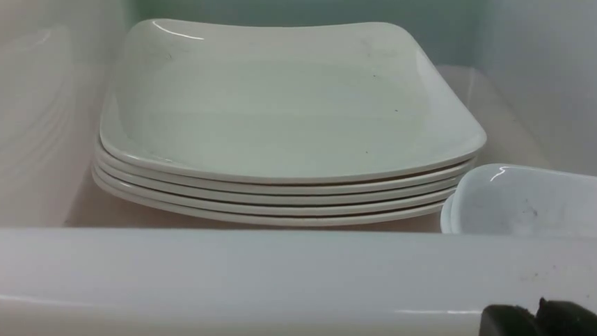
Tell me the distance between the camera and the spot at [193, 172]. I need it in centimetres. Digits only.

34.1

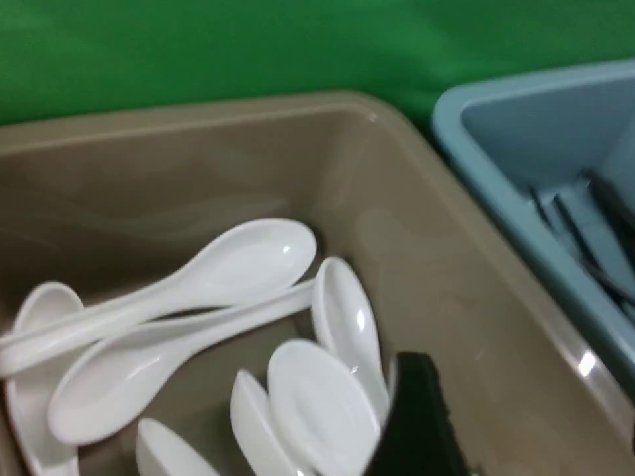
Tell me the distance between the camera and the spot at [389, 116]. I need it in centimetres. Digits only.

28.2

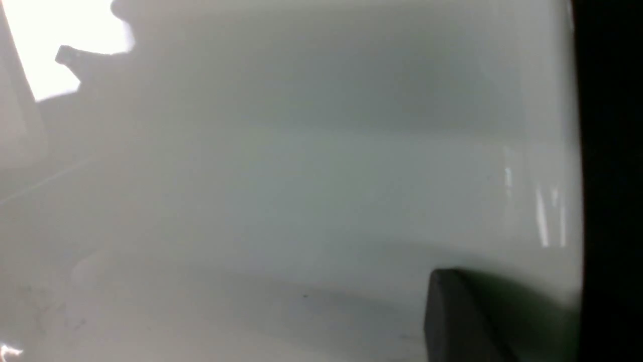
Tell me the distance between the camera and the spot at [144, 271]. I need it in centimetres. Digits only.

15.0

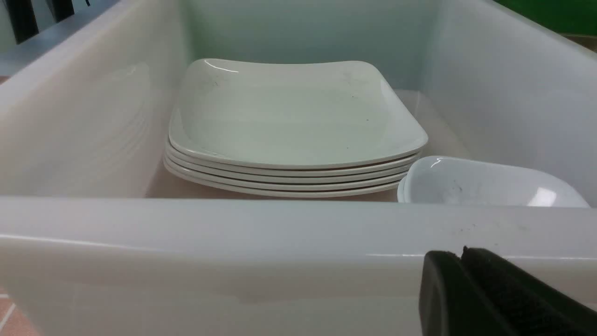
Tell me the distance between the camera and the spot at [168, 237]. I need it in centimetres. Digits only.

14.7

